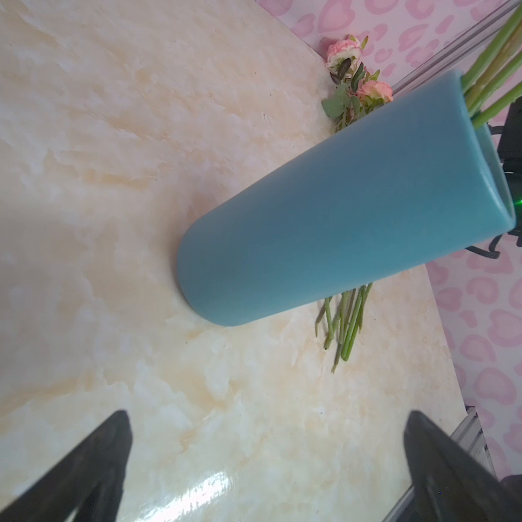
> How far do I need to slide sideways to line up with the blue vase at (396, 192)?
right: 5.9 centimeters
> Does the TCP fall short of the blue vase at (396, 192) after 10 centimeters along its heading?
no
